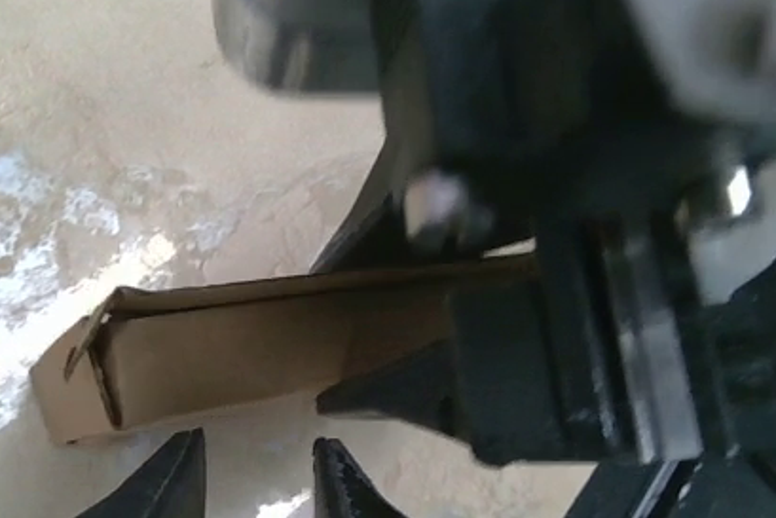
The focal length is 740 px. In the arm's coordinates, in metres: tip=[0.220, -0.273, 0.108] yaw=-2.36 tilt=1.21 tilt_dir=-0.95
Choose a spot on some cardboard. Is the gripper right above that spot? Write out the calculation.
Cardboard: pixel (175, 353)
Where the gripper would land: (147, 502)
Gap right in the image ≈ -0.014 m (measured in the arm's xy plane; from this camera angle, the point appears right of the landing spot)
Gap up in the image ≈ 0.023 m
Image right, in the arm's axes = (cos(yaw), sin(yaw)) = (cos(-2.36), sin(-2.36)) = (-0.710, -0.704)
Image up, in the arm's axes = (-sin(yaw), cos(yaw)) = (0.704, -0.710)
Move = gap right × image right + gap up × image up = -0.014 × (-0.710, -0.704) + 0.023 × (0.704, -0.710) = (0.026, -0.006) m
New position = tip + move = (0.220, -0.273) + (0.026, -0.006) = (0.246, -0.279) m
Distance to move = √(0.026² + (-0.006)²) = 0.027 m
Lined up (within 0.02 m)? 0.027 ≥ 0.02, so no
